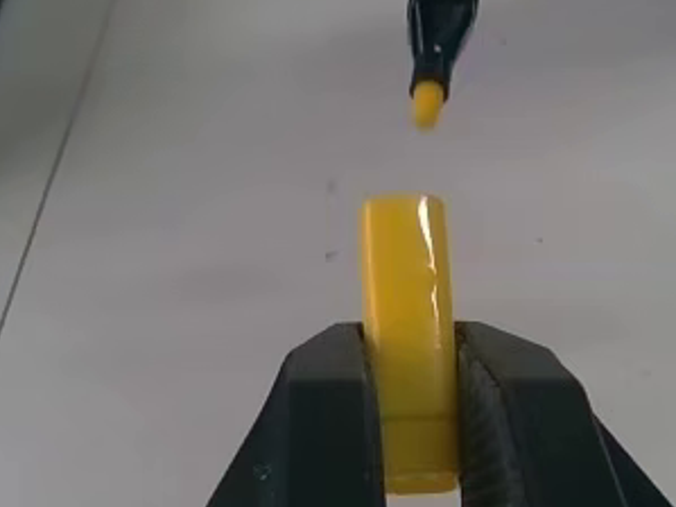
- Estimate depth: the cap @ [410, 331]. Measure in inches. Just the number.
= 3.8
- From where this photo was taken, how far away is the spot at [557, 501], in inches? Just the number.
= 2.6
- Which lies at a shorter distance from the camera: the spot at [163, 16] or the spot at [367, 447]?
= spot at [367, 447]
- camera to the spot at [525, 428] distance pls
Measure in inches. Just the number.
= 2.9
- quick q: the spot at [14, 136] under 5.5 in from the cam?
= No.
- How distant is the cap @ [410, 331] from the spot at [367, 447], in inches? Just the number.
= 1.0
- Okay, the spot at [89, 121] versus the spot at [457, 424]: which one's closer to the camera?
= spot at [457, 424]
